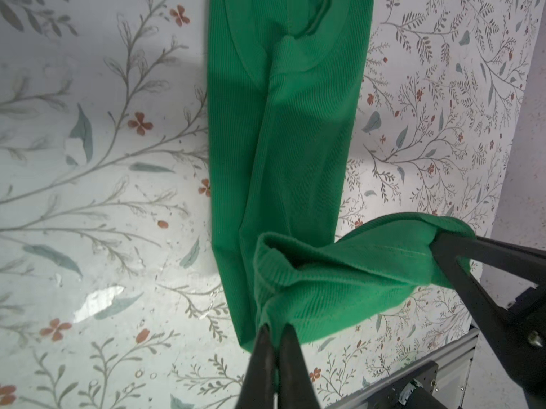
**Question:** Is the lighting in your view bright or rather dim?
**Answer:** The lighting is rather dim, though a bright glare reflects off the patterned surface.

**Question:** Check which of the ribbed green fabric at pixel (x=290, y=136) and pixel (x=182, y=102) is farther from the camera.
**Answer:** The ribbed green fabric at pixel (x=290, y=136).

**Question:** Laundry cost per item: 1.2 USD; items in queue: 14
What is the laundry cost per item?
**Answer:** The laundry cost is 1.2 USD per item.

**Question:** In terms of distance to the camera, which is greater: pixel (x=230, y=309) or pixel (x=439, y=143)?
**Answer:** Pixel (x=439, y=143).

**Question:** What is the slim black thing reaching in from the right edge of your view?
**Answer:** It looks like part of a black robot gripper or arm.

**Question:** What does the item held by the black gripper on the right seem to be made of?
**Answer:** It seems to be made of soft, ribbed fabric.

